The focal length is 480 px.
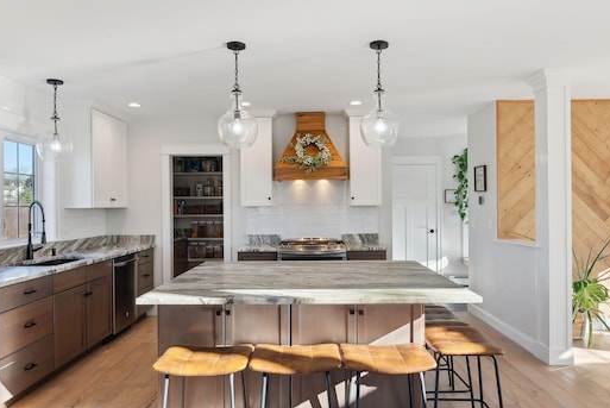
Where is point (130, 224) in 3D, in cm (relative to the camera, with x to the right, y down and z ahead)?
(-216, 25, 601)

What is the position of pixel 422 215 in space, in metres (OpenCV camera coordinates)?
(2.00, 0.20, 8.18)

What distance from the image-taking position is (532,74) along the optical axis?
405 cm

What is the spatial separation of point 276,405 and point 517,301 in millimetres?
2891

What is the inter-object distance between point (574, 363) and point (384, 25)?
3.17 metres

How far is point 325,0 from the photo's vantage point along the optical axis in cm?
262

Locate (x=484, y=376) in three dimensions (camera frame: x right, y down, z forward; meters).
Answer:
(1.41, 1.35, 3.76)

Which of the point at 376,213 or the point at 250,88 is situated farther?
the point at 376,213

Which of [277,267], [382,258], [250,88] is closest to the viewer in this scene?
[277,267]

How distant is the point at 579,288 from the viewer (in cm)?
448

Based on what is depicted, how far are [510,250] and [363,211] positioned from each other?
1.82 meters

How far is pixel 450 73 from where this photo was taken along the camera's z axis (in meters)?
4.03

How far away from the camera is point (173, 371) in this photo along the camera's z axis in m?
2.15

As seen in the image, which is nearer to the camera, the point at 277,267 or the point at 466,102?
the point at 277,267

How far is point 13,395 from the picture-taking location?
323 centimetres

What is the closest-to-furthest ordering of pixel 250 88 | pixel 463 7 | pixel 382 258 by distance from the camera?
pixel 463 7 < pixel 250 88 < pixel 382 258

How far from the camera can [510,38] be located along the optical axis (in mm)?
3246

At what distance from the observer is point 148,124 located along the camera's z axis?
604cm

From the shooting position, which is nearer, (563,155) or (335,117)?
(563,155)

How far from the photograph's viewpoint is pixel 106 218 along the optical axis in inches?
233

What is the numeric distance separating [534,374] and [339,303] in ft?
7.21

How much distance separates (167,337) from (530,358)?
311 cm

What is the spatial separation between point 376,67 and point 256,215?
2722 mm
